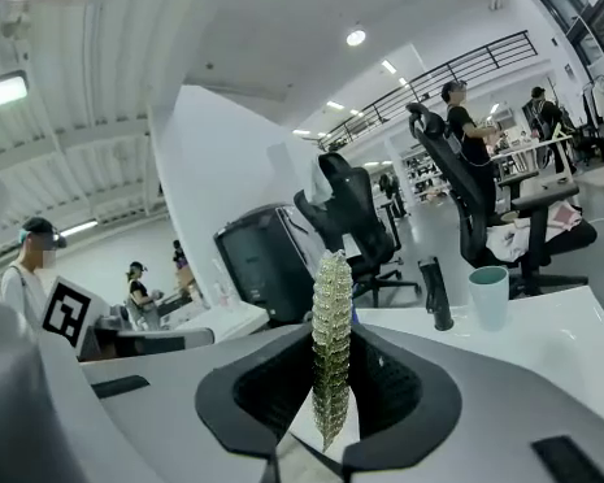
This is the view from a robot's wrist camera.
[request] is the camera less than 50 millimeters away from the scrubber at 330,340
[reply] nope
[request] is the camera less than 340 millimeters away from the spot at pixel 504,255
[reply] nope
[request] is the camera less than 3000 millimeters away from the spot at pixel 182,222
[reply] yep
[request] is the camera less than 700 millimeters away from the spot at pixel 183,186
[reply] nope
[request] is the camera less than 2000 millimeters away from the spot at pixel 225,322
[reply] yep
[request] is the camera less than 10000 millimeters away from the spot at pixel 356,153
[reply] yep
